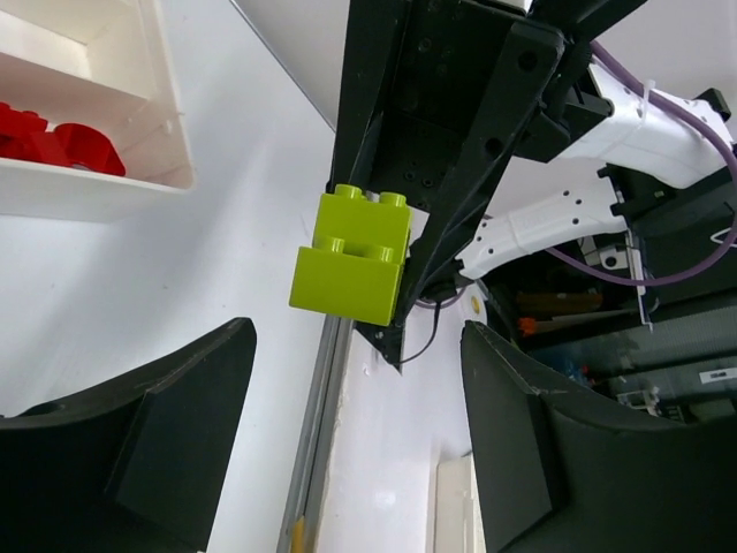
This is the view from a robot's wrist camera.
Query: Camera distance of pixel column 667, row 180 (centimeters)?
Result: Roughly 41.5 cm.
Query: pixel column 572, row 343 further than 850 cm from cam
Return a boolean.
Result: false
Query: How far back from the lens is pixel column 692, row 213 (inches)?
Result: 17.5 in, roughly.
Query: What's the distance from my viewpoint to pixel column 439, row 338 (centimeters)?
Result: 82.6 cm or so.
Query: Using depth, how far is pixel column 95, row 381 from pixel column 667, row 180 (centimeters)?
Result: Close to 50.7 cm.
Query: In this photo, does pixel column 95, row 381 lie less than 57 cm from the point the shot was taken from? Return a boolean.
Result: true
